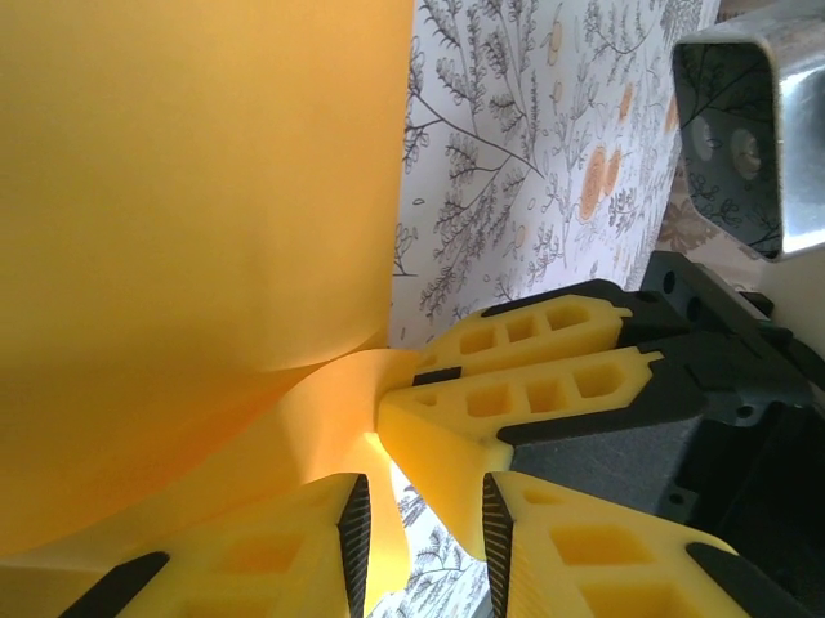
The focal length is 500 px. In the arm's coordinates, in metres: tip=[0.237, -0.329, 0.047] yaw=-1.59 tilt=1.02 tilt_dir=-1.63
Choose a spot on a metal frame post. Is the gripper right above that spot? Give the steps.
Metal frame post: at (761, 129)
Spot straight below the gripper: (309, 437)
Gap right in the image ≈ 0.054 m
Gap up in the image ≈ 0.060 m
Image right, in the arm's axes = (cos(yaw), sin(yaw)) = (cos(-1.59), sin(-1.59)) = (-0.019, -1.000)
Image up, in the arm's axes = (-sin(yaw), cos(yaw)) = (1.000, -0.019)
Move = gap right × image right + gap up × image up = 0.054 × (-0.019, -1.000) + 0.060 × (1.000, -0.019) = (0.059, -0.055) m
New position = tip + move = (0.237, -0.329) + (0.059, -0.055) = (0.296, -0.384) m
Distance to move = √(0.059² + (-0.055)²) = 0.081 m
Lined up (within 0.02 m)? 0.081 ≥ 0.02, so no
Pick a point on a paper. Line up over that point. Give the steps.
Paper: at (194, 193)
Spot straight below the gripper: (309, 437)
Gap right in the image ≈ -0.012 m
Gap up in the image ≈ 0.055 m
Image right, in the arm's axes = (cos(yaw), sin(yaw)) = (cos(-1.59), sin(-1.59)) = (-0.019, -1.000)
Image up, in the arm's axes = (-sin(yaw), cos(yaw)) = (1.000, -0.019)
Move = gap right × image right + gap up × image up = -0.012 × (-0.019, -1.000) + 0.055 × (1.000, -0.019) = (0.055, 0.011) m
New position = tip + move = (0.237, -0.329) + (0.055, 0.011) = (0.292, -0.318) m
Distance to move = √(0.055² + 0.011²) = 0.056 m
Lined up already (within 0.02 m)? 0.056 ≥ 0.02, so no
